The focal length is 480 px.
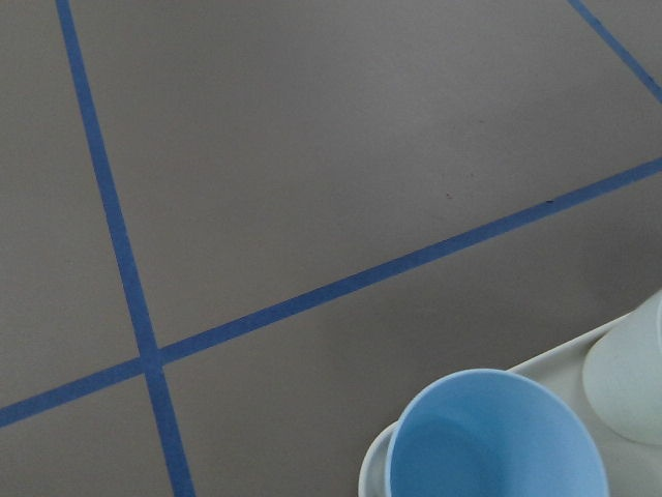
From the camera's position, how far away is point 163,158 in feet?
1.061

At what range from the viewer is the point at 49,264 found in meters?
0.287

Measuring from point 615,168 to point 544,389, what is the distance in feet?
0.716

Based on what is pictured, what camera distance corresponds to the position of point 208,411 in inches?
9.97

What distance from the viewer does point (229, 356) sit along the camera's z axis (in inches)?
10.49

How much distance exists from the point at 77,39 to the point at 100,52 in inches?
0.97

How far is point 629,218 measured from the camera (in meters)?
0.313

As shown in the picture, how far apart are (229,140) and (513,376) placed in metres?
0.239

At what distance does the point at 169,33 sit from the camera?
37.6 cm

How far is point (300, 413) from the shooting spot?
0.254 meters

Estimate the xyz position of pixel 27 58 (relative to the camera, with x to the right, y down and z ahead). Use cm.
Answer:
(-22.9, -14.5, 36.1)

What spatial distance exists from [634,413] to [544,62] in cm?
27.0

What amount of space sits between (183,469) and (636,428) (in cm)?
22.3

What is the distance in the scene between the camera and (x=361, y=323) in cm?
27.7

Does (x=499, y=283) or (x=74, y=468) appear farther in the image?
(x=499, y=283)

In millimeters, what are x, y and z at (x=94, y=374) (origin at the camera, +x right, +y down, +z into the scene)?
(-128, 66, 260)

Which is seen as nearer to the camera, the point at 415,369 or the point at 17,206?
the point at 415,369

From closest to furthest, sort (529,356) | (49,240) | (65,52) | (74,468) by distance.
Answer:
(74,468) → (529,356) → (49,240) → (65,52)

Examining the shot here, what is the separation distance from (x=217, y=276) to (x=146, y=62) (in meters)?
0.189

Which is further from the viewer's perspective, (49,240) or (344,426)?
(49,240)

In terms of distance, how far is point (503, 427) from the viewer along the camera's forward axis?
0.714ft

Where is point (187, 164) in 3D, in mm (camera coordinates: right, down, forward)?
(-96, -58, 322)

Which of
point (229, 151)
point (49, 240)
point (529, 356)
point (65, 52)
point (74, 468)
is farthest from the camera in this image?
point (65, 52)
